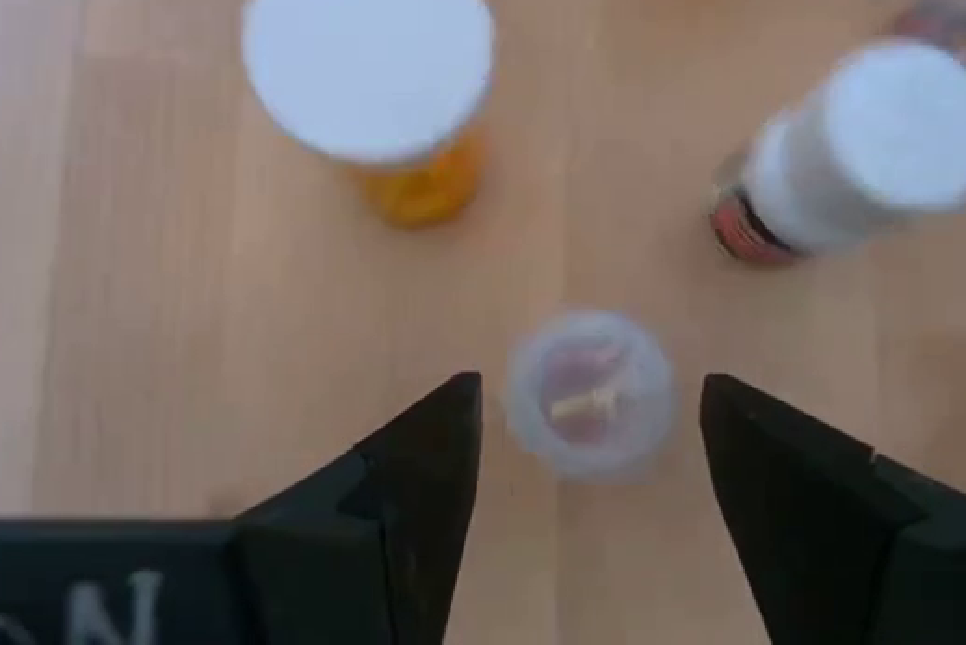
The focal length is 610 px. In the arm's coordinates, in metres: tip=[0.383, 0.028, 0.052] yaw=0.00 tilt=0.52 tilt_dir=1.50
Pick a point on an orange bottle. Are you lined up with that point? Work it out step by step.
Orange bottle: at (379, 92)
Going straight down, the gripper lands at: (566, 413)
Offset right in the image ≈ -0.038 m
Offset up in the image ≈ 0.056 m
Image right, in the arm's axes = (cos(yaw), sin(yaw)) = (cos(0.00), sin(0.00)) = (1.000, 0.000)
Image up, in the arm's axes = (-sin(yaw), cos(yaw)) = (0.000, 1.000)
Move = offset right × image right + offset up × image up = -0.038 × (1.000, 0.000) + 0.056 × (0.000, 1.000) = (-0.038, 0.056) m
Goal = tip + move = (0.383, 0.028) + (-0.038, 0.056) = (0.345, 0.084) m
Length of the move = √((-0.038)² + 0.056²) = 0.068 m
Lined up (within 0.02 m)? 0.068 ≥ 0.02, so no
